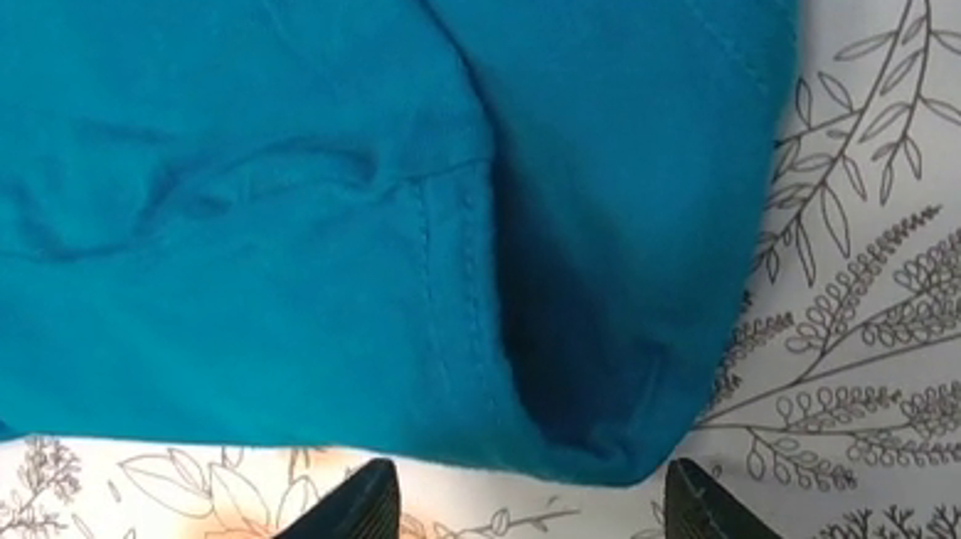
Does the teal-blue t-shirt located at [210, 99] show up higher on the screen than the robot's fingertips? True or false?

True

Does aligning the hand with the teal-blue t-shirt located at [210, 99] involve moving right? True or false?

False

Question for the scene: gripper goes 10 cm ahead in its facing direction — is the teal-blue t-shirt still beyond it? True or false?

False

